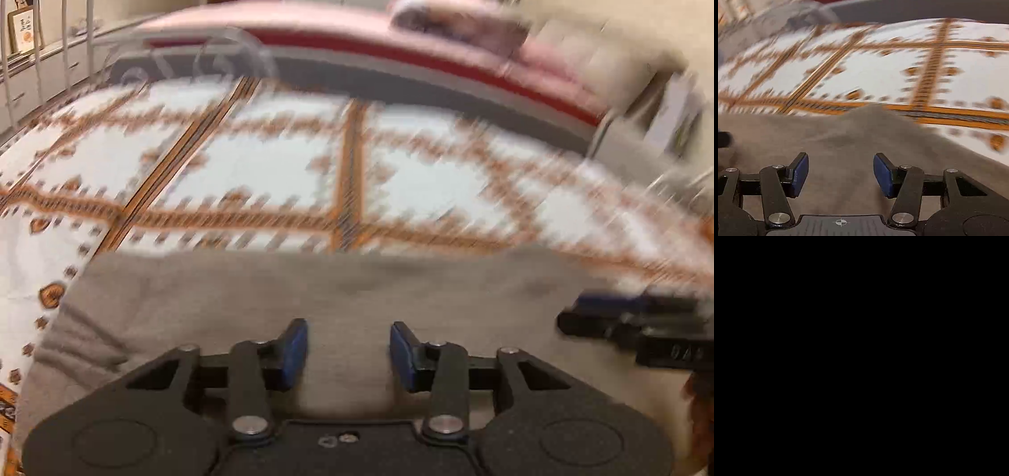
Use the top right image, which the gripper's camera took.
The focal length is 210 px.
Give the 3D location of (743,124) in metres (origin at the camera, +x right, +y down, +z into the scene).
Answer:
(-0.175, 0.011, 0.272)

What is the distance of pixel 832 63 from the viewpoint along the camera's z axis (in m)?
0.342

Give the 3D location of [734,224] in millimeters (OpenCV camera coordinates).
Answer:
(-36, 32, 47)

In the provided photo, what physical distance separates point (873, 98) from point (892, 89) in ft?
0.082

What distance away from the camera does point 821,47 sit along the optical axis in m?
0.416

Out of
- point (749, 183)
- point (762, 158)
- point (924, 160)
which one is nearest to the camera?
point (749, 183)

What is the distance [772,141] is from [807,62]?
195mm

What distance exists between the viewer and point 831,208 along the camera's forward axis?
147 millimetres

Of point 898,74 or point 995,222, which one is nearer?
point 995,222

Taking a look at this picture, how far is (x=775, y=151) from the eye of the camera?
21.6 centimetres

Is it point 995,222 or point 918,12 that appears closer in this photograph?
point 995,222

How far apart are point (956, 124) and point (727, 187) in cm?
18.3

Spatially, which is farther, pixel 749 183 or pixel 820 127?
pixel 820 127

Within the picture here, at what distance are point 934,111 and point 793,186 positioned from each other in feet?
0.519

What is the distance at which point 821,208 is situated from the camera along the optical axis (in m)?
0.150

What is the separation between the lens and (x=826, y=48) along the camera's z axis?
407 millimetres

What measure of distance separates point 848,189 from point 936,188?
91mm

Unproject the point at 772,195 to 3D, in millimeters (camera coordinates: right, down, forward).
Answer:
(-32, 29, 68)

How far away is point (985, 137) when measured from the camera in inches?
6.42

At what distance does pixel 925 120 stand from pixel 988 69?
0.396 feet

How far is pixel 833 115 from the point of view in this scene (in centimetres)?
23.7

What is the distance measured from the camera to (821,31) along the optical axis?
0.510 metres

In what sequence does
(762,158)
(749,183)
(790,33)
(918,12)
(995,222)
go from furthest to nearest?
1. (918,12)
2. (790,33)
3. (762,158)
4. (749,183)
5. (995,222)
